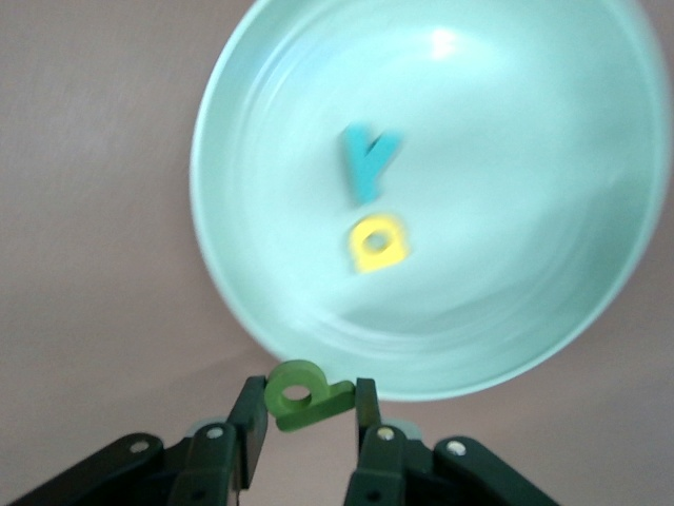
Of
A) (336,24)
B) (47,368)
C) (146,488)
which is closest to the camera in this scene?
(146,488)

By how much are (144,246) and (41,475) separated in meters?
0.158

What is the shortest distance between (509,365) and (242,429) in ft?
0.452

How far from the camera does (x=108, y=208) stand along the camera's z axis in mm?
192

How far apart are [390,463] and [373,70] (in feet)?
0.490

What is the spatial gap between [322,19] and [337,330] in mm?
138

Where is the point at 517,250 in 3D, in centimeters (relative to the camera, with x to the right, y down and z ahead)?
(8.8, -0.2, 20.1)

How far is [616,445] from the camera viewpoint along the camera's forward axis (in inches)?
9.67

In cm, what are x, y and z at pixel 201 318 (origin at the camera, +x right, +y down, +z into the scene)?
(-7.1, 3.3, 21.1)

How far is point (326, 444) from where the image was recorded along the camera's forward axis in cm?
23.7

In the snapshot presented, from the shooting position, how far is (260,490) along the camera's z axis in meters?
0.246

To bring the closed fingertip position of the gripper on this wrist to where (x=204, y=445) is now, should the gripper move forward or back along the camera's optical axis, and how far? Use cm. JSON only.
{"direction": "back", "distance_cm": 5.1}

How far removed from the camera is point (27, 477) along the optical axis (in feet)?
0.770

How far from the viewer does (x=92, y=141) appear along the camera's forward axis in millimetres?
183

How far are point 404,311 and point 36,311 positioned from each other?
0.188m

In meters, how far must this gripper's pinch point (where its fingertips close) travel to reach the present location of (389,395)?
0.050

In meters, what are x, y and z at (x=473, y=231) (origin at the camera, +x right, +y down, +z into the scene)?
(0.065, -0.011, 0.198)

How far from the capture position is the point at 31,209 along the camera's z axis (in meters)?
0.191

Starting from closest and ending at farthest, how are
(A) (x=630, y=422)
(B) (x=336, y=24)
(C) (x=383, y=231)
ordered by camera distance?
(B) (x=336, y=24)
(C) (x=383, y=231)
(A) (x=630, y=422)

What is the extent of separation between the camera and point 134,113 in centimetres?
18.0

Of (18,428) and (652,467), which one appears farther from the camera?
(652,467)

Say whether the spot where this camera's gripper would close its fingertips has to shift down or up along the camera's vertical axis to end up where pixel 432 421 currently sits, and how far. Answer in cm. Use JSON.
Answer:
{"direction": "down", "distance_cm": 3.7}

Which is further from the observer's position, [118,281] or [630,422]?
[630,422]

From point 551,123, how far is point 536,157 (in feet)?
0.051

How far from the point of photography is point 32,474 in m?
0.235

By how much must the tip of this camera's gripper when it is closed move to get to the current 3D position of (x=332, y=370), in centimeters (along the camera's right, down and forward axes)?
(0.7, -0.4, 3.3)

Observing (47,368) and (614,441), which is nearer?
(47,368)
